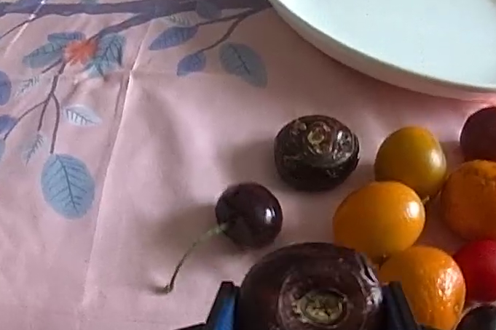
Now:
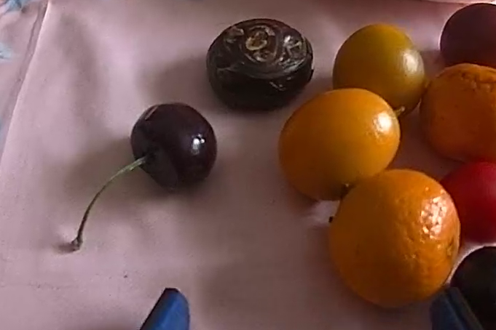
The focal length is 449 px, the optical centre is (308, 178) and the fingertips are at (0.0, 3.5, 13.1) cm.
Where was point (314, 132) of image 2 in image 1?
[360, 215]
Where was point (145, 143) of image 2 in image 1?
[227, 212]
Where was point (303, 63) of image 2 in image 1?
[352, 155]
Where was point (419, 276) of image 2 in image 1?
[433, 325]
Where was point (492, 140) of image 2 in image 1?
[495, 225]
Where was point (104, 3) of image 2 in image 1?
[180, 82]
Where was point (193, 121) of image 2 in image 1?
[265, 198]
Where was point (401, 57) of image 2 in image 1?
[428, 155]
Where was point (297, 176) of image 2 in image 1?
[346, 247]
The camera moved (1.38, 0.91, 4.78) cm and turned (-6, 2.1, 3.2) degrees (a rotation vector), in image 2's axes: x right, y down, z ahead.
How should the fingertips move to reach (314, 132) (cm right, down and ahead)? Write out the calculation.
Match in image 1: (360, 215)
Lens distortion: small
Corrected for the turn = (360, 215) rotated by (6, -2.1, -3.2) degrees = (344, 165)
Parallax in y = 165 − 132 = 33 px
Pixels from centre = 165 − 178 = -13 px
Depth = (focal length × move down − pixels from centre × move ahead) ÷ parallax = (449 × 0.91 − (-13) × 4.78) ÷ 33 = (408.59 − (-62.14)) ÷ 33 = 470.73 ÷ 33 = 14.3 cm
Right of the camera = (x − centre x) × depth ÷ focal length = (314 − 308) × 14.3 ÷ 449 = 0.2 cm
Down from the camera = (y − centre y) × depth ÷ focal length = (132 − 178) × 14.3 ÷ 449 = -1.5 cm
Offset = (right, down, depth) − fingertips = (0.2, -1.5, 14.3) − (0.0, 3.5, 13.1) = (0.2, -5.0, 1.2) cm
Between the fingers? no
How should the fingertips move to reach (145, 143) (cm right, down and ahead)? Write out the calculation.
Match in image 1: (227, 212)
Lens distortion: too large to triangulate
Estimated depth ≈ 13.7 cm
Right of the camera ≈ -5.3 cm
Down from the camera ≈ -1.1 cm
Offset = (right, down, depth) − fingertips = (-5.3, -1.1, 13.7) − (0.0, 3.5, 13.1) = (-5.3, -4.6, 0.6) cm
Between the fingers? no
